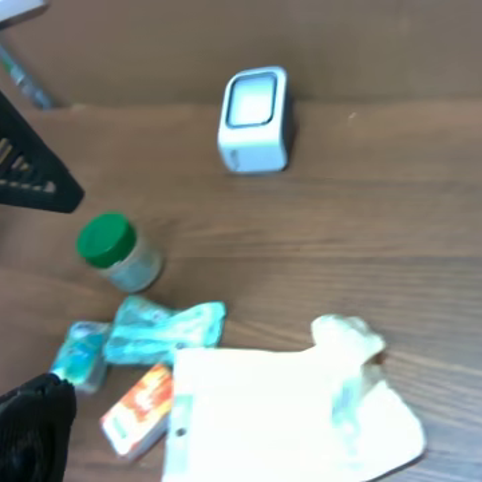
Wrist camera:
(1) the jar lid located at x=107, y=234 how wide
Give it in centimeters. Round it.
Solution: Roughly 6 centimetres.
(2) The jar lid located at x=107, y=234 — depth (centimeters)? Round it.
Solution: Roughly 49 centimetres.
